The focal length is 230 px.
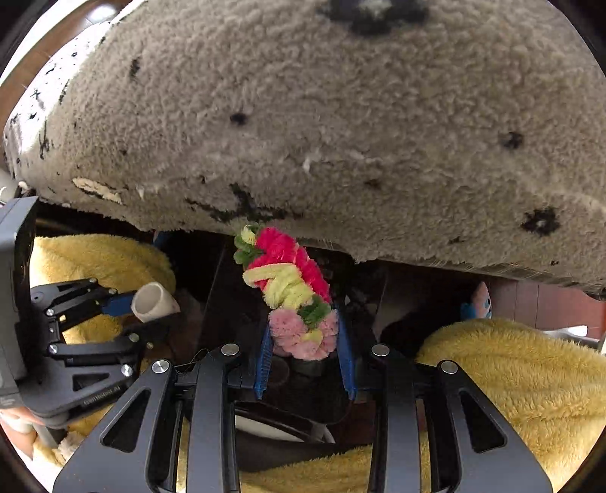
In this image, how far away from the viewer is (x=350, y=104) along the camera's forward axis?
6.3 cm

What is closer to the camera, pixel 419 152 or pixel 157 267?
pixel 419 152

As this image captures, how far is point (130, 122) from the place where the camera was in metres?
0.09

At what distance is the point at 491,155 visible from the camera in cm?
5.8

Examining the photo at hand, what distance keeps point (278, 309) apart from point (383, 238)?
0.08 metres

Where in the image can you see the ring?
(153, 302)

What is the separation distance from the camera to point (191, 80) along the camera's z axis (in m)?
0.07

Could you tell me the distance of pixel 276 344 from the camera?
100mm

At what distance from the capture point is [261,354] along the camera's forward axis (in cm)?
7.8

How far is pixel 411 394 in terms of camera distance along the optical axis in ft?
0.17

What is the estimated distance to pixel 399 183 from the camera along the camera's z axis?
0.297ft

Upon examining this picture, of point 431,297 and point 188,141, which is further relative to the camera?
point 431,297

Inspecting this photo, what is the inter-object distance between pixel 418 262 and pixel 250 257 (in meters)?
0.12

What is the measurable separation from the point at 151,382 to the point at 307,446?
0.27 meters

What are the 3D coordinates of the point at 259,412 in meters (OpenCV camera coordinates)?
(-0.063, 0.237, 0.276)

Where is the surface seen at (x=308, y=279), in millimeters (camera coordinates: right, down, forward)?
(3, 14, 110)

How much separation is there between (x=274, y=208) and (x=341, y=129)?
0.260 ft

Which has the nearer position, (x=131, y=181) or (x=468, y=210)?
(x=468, y=210)
